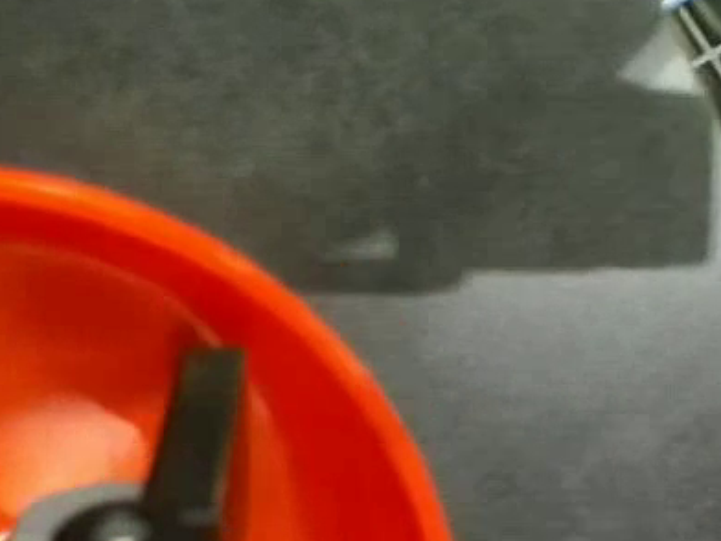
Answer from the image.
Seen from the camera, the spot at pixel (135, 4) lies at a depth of 202 mm.
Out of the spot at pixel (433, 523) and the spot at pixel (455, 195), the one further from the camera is the spot at pixel (455, 195).
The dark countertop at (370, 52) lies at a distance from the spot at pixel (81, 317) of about 61 mm.
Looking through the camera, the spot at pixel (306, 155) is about 210 mm away.
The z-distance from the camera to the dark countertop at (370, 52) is 207 mm.
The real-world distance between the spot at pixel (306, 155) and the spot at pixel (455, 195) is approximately 25 mm.
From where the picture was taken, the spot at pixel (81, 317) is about 209 mm away.
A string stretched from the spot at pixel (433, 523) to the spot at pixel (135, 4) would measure 88 mm.
